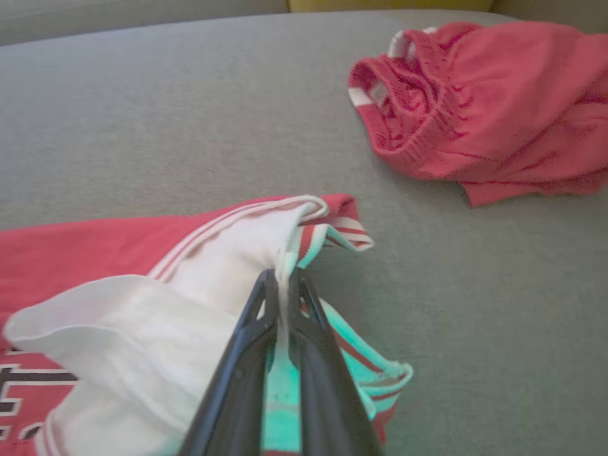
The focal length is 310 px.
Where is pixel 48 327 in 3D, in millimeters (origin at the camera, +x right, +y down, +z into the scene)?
(-122, 47, 134)

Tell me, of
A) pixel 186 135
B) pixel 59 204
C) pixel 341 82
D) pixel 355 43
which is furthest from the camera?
pixel 355 43

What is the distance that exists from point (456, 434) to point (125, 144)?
0.274 metres

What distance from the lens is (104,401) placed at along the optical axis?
126 mm

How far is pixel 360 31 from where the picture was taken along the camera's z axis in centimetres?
33.0

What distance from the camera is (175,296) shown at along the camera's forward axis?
12.9cm

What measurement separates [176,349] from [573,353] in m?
0.211

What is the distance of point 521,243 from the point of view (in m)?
0.205

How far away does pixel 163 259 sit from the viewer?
155 mm

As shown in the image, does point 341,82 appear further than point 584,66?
Yes

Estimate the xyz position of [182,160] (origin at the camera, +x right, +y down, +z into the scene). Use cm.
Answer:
(-8.5, -4.7, 21.6)

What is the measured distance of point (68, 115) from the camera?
23.6 cm

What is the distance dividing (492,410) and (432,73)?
0.200 meters

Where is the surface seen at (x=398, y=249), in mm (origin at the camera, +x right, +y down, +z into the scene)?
(57, 14, 195)

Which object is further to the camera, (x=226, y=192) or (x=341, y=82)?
(x=341, y=82)

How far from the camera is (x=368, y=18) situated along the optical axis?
1.168 feet

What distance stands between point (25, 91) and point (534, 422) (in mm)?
434

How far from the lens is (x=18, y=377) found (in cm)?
14.1

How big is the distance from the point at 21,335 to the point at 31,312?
0.012m

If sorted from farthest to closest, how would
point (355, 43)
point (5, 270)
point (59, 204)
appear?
point (355, 43)
point (59, 204)
point (5, 270)

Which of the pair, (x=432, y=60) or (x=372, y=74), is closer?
(x=432, y=60)

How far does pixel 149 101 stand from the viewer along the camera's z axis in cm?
24.7

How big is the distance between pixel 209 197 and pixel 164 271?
68mm
